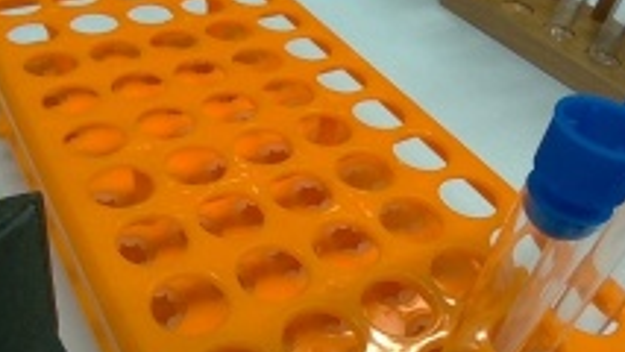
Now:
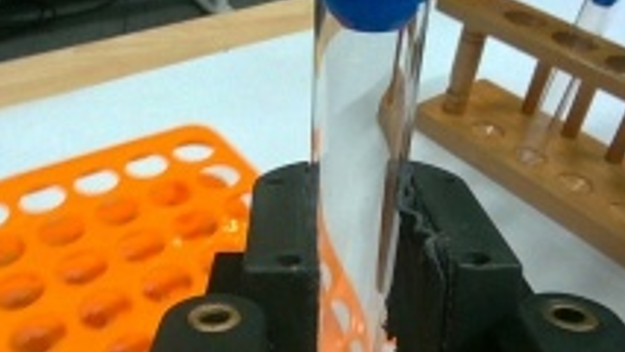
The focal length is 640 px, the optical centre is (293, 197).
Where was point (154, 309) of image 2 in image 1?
[186, 90]
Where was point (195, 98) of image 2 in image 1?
out of view
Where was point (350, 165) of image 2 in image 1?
moved
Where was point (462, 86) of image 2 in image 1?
out of view
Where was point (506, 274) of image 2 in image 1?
on the gripper
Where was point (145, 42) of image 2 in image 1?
out of view
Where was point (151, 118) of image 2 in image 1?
out of view
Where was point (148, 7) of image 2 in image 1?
out of view
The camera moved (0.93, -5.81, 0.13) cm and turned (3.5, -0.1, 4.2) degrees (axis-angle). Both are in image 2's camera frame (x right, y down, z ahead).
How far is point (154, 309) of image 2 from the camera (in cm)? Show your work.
In image 1: (186, 90)
Lens distortion: small
With the camera's turn undone = (186, 90) rotated by (-3.5, 0.1, -4.2) degrees = (182, 138)
Parallax in y = 138 − 309 = -171 px
Pixels from centre = 138 − 197 = -59 px
Depth = (focal length × move down − pixels from centre × move ahead) ÷ parallax = (640 × (-5.81) − (-59) × 0.13) ÷ (-171) = (-3718.4 − (-7.67)) ÷ (-171) = -3710.73 ÷ (-171) = 21.7 cm
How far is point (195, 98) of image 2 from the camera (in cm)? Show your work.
In image 1: out of view, so can't triangulate
Estimated depth ≈ 41.1 cm
